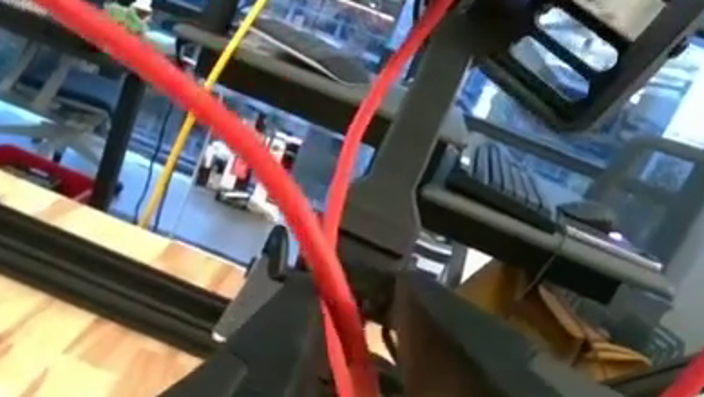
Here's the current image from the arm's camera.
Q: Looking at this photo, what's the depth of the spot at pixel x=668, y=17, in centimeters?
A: about 12.4 centimeters
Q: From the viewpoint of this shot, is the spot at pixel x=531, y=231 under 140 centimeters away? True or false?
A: true
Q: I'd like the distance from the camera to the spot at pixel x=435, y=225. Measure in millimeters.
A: about 834 millimeters
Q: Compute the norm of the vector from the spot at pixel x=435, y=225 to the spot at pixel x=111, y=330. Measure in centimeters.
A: about 50.1 centimeters
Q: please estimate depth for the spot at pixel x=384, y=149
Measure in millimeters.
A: about 463 millimeters
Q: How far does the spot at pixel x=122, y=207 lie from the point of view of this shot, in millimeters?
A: about 2405 millimeters
